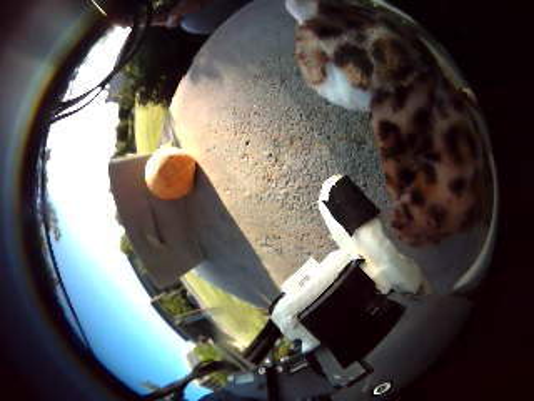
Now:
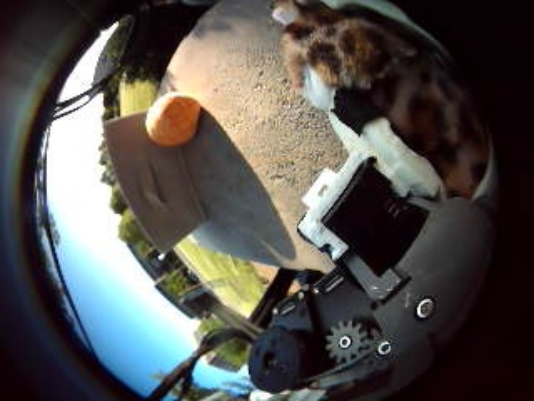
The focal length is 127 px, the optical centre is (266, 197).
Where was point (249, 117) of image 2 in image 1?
[238, 187]
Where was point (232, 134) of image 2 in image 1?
[224, 198]
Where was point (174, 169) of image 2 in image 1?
[175, 213]
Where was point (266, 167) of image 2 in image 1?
[255, 235]
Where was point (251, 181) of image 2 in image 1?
[242, 242]
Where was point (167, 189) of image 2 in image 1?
[168, 232]
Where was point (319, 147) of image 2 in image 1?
[304, 229]
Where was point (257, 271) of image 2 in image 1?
hidden
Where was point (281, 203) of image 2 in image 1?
[270, 265]
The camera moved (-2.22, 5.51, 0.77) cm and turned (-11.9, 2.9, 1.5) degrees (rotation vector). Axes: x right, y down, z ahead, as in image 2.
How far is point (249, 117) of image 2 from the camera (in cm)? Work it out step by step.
Same point in image 1: (238, 187)
Lens distortion: too large to triangulate
Estimated depth ~ 13.9 cm
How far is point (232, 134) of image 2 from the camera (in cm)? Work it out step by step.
Same point in image 1: (224, 198)
Lens distortion: too large to triangulate
Estimated depth ~ 16.4 cm
